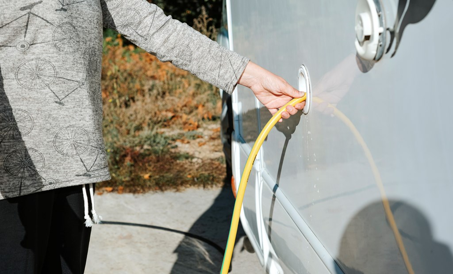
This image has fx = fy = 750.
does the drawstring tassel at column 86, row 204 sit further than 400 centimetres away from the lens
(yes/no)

No.

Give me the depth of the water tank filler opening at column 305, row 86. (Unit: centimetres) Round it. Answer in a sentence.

The camera is separated from the water tank filler opening at column 305, row 86 by 163 centimetres.

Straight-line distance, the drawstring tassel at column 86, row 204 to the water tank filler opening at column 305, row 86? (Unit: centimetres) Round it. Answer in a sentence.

The 3D distance between the drawstring tassel at column 86, row 204 and the water tank filler opening at column 305, row 86 comes to 57 centimetres.

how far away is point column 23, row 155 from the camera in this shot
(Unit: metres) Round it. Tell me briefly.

Point column 23, row 155 sits 1.63 metres from the camera.

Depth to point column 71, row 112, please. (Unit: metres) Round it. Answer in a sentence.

The range from the camera to point column 71, row 112 is 1.66 metres.

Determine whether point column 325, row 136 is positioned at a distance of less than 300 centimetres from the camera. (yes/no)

Yes.

